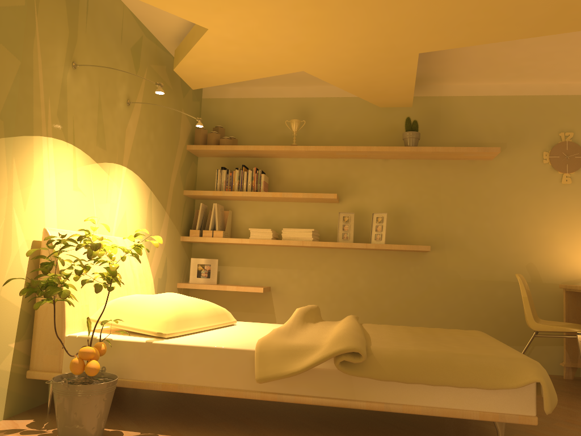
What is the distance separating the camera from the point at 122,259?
7.81 feet

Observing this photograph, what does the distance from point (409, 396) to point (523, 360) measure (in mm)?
486

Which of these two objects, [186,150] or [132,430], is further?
[186,150]

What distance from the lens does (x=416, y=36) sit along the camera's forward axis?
2993 mm

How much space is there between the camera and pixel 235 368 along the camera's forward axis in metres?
2.24

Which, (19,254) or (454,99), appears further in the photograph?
(454,99)

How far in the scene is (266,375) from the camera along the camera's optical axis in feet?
6.92

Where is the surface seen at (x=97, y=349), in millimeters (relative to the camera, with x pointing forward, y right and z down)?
(2134, -817, 559)

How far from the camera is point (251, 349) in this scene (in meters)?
2.23

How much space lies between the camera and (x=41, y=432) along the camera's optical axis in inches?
84.7

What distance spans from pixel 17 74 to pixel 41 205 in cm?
63

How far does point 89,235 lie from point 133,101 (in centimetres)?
138

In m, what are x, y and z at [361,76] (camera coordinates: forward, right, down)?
(3.65, 0.52, -1.03)

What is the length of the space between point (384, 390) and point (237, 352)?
0.66 metres

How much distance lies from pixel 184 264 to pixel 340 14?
256cm

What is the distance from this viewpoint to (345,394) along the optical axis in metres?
2.15

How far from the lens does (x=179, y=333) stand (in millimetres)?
2481

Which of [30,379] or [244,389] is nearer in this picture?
[244,389]

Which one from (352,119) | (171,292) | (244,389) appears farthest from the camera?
(352,119)

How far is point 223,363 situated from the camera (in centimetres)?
224

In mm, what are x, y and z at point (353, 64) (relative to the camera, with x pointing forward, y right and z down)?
(3441, 429, -1050)

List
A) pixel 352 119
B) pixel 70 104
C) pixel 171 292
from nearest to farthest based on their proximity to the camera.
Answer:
1. pixel 70 104
2. pixel 171 292
3. pixel 352 119

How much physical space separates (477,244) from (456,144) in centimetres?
87
